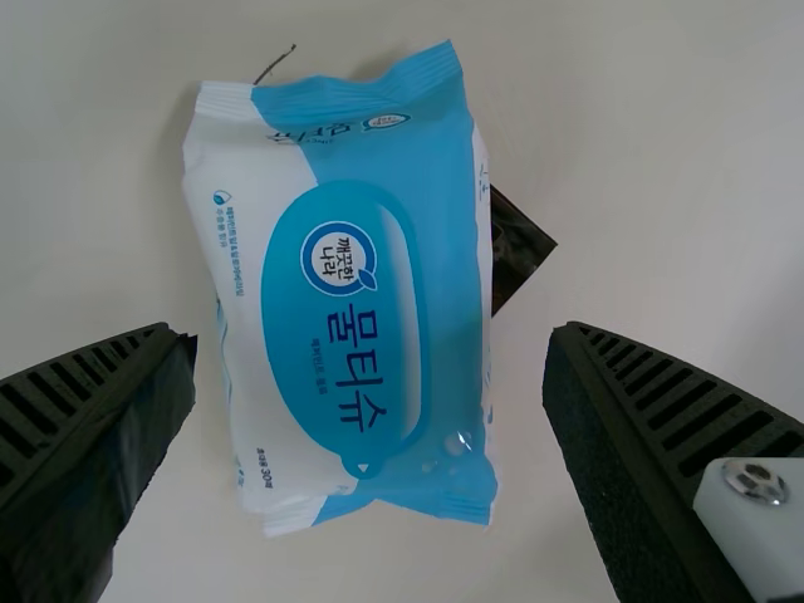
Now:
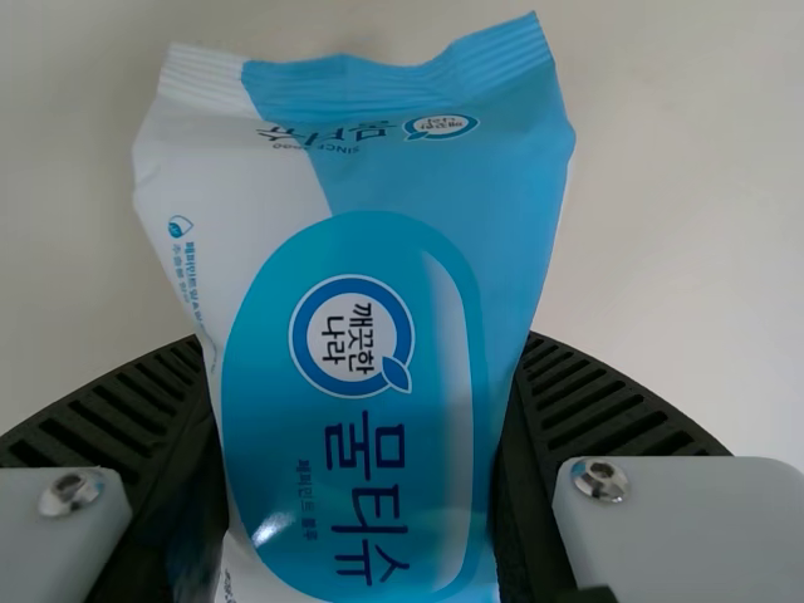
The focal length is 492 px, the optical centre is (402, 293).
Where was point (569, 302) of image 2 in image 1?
out of view
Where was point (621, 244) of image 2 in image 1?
out of view
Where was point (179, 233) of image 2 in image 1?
moved
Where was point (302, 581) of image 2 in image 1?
moved
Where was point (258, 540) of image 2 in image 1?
moved
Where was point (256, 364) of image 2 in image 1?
moved
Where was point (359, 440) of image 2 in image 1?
moved
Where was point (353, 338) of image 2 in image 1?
moved
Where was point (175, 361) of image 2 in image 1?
on the gripper
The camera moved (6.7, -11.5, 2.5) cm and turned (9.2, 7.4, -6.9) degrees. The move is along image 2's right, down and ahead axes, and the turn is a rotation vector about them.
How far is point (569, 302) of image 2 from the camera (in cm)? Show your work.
In image 1: out of view, so can't triangulate
Depth ≈ 15.7 cm
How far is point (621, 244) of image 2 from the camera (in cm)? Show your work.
In image 1: out of view, so can't triangulate
Depth ≈ 15.8 cm
